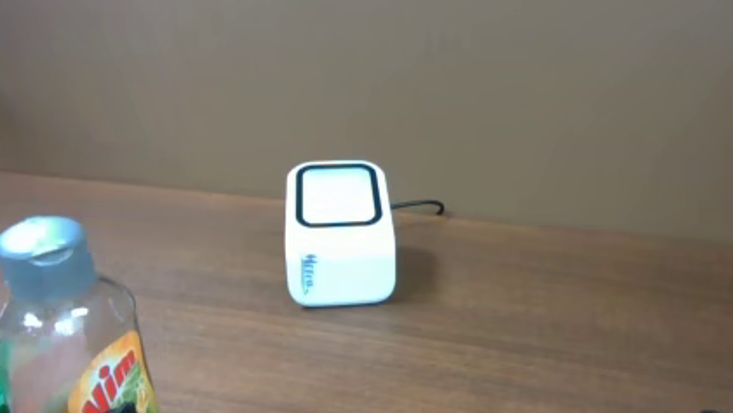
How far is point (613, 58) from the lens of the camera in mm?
532

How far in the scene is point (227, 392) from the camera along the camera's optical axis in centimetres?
38.5

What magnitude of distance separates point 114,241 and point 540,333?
0.44 meters

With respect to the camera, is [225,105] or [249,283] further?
[225,105]

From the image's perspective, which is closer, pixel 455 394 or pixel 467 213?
pixel 455 394

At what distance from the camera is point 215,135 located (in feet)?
2.28

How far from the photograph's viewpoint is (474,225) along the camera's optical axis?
0.62 metres

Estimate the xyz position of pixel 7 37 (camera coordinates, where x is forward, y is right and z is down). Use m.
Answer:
(0.720, -0.427, -0.201)

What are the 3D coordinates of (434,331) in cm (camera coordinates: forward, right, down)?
(44.2, 5.5, 10.0)

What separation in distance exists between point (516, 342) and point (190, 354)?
24.6 centimetres

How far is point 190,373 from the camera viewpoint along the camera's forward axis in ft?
1.33

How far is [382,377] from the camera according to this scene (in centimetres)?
39.5

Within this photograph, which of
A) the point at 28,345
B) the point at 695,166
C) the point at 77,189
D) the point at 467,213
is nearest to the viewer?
the point at 28,345

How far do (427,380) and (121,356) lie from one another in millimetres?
210

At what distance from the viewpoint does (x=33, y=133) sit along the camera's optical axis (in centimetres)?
77.0

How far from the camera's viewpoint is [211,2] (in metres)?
0.63

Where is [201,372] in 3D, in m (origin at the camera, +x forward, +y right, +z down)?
(0.406, -0.116, 0.117)

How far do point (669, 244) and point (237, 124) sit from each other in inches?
19.71

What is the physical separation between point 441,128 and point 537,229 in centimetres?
15.3

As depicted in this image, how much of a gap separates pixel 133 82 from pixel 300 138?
21.2 cm

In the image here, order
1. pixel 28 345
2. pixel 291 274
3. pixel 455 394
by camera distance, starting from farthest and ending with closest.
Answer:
1. pixel 291 274
2. pixel 455 394
3. pixel 28 345

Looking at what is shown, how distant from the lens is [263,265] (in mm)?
550

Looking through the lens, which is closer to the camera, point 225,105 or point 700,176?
point 700,176
